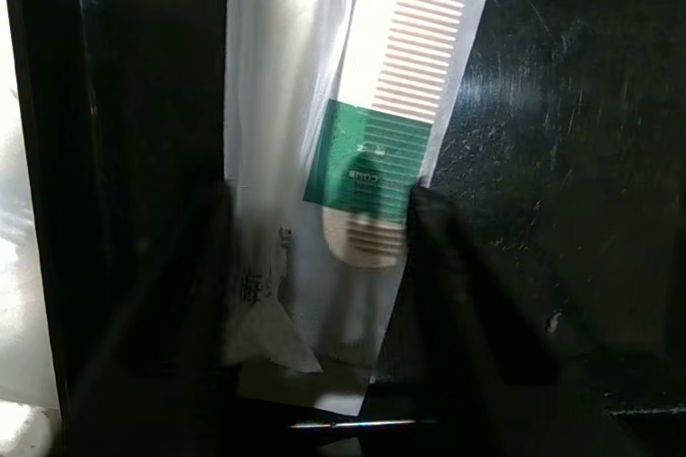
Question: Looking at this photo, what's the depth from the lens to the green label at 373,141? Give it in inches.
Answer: 6.2 in

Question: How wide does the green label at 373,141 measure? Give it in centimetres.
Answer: 2.8 cm

